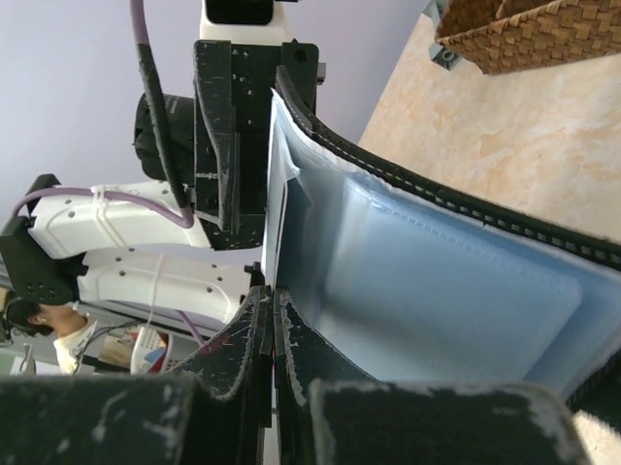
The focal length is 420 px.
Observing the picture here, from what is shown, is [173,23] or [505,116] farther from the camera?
[173,23]

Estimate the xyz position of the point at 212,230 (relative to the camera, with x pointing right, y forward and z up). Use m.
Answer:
(-0.091, 0.383, 0.002)

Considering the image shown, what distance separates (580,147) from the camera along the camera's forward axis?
1.142 feet

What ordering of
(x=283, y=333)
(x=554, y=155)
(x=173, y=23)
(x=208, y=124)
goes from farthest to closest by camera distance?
(x=173, y=23)
(x=554, y=155)
(x=208, y=124)
(x=283, y=333)

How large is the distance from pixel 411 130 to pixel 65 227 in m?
0.452

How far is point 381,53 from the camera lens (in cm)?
74.4

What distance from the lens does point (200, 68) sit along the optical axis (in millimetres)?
230

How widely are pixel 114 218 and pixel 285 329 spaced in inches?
13.50

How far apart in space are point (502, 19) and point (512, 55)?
56 millimetres

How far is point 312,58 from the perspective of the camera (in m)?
0.237

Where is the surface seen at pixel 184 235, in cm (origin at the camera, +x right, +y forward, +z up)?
(-12.1, 39.5, -0.3)

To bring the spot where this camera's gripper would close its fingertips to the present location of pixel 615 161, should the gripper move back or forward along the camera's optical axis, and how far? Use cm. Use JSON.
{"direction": "forward", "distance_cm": 17.0}

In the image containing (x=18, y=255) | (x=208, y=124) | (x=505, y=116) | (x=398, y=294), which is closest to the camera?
(x=398, y=294)

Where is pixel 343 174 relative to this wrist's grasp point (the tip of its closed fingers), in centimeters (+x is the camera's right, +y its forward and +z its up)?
(2.2, -3.8, 3.6)

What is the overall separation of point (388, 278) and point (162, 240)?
0.327m

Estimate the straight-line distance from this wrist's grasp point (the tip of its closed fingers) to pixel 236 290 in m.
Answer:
0.359

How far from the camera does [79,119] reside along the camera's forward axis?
0.667m

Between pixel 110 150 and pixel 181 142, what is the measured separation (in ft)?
1.507

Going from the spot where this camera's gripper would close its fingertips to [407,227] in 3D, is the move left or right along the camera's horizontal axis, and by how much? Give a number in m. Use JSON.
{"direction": "right", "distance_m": 0.038}

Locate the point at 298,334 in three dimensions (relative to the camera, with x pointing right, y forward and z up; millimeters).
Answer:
(-3, 96, -23)

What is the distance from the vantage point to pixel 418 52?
0.654 m

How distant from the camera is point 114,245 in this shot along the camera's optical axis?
0.411 m

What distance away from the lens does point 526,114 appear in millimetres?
414

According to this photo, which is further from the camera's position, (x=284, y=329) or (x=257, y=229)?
(x=257, y=229)

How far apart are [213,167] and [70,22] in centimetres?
55.9

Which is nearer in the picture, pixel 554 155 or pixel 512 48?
pixel 554 155

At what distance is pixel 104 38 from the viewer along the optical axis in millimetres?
634
